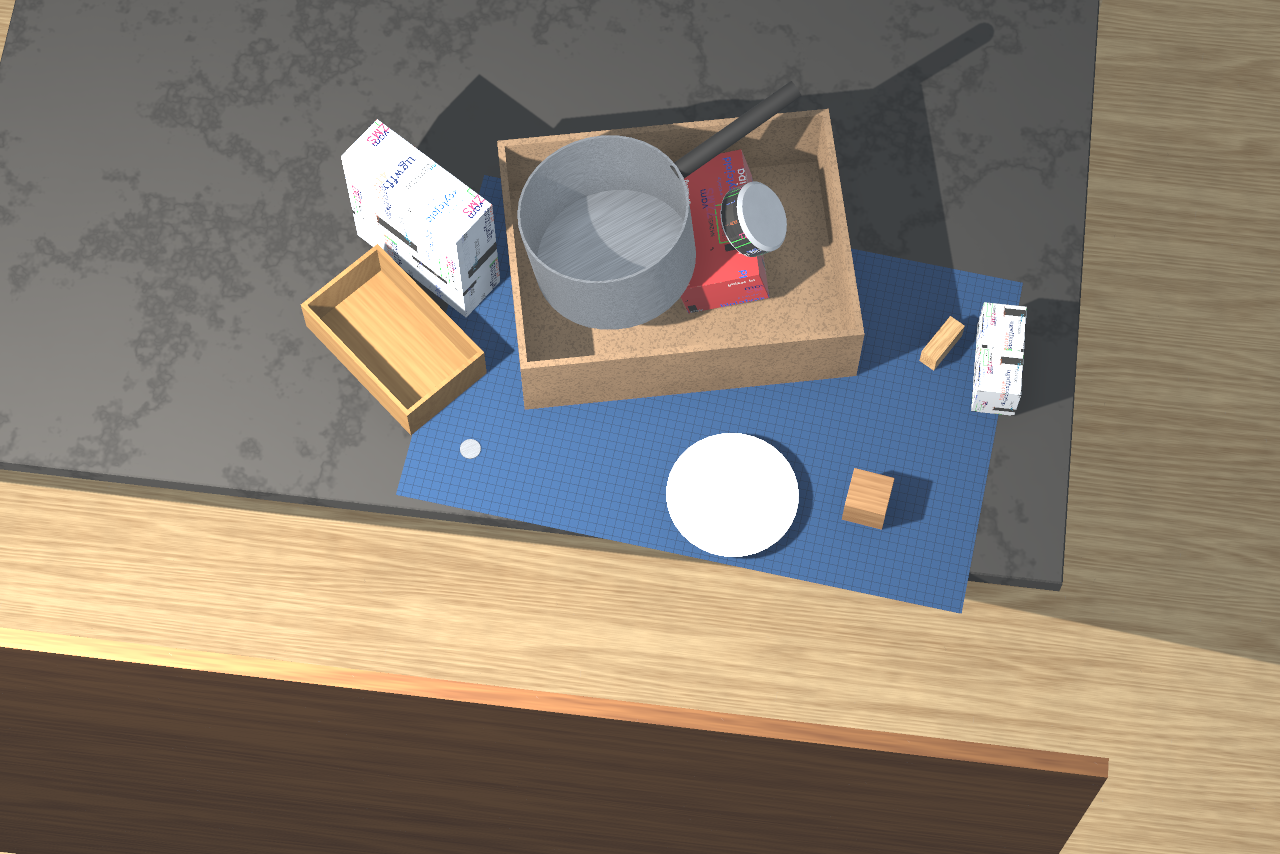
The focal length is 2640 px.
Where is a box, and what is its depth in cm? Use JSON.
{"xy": [422, 217], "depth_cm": 302.1}
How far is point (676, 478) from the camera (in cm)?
309.9
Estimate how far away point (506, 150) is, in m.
3.161
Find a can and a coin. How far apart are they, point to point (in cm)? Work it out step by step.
Can: at (753, 219), depth ≈ 308.4 cm
Coin: at (470, 449), depth ≈ 312.9 cm
Difference across the image ≈ 42.9 cm
Depth difference = 312.9 − 308.4 = 4.5 cm
Straight-line distance = √(difference across the image² + depth difference²) = √(42.9² + 4.5²) = 43.1 cm
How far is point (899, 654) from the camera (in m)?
3.707
